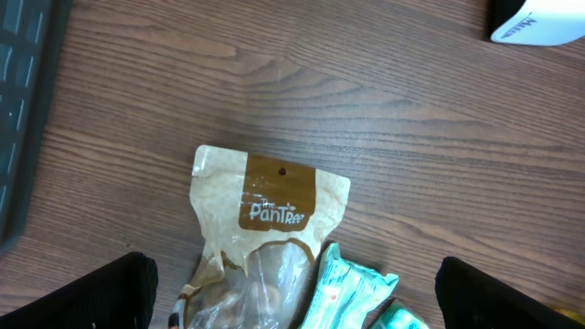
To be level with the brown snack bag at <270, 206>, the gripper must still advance 14 cm.
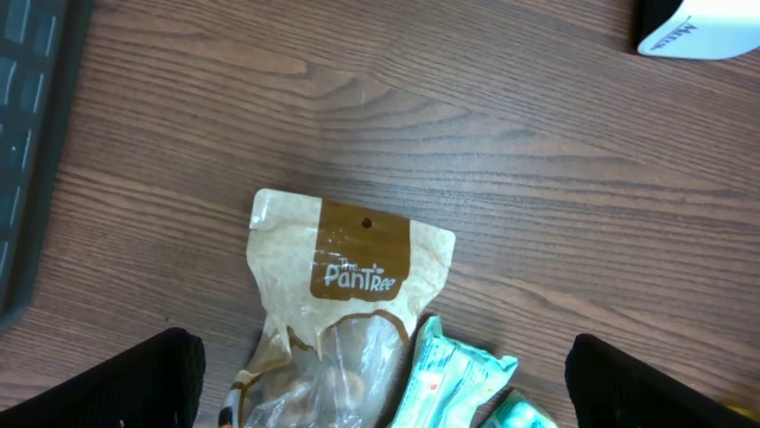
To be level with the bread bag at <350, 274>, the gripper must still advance 14 cm.
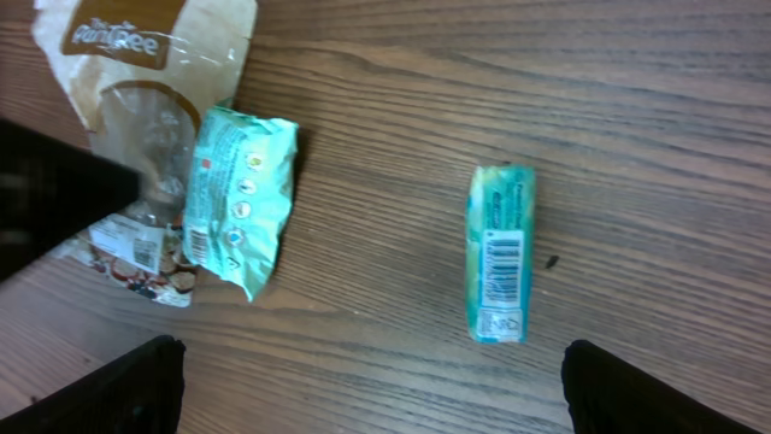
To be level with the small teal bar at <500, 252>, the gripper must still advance 7 cm.
